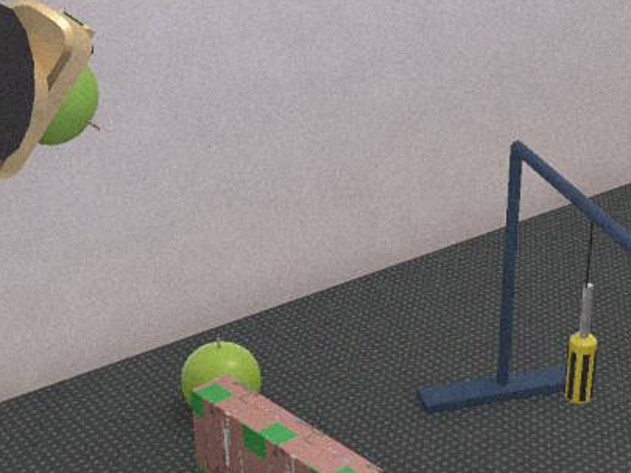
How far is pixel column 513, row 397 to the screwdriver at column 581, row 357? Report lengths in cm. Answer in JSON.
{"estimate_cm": 18.5}

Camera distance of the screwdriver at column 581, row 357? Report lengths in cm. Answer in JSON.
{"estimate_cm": 88.3}

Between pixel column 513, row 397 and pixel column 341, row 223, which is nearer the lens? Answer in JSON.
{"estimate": "pixel column 513, row 397"}

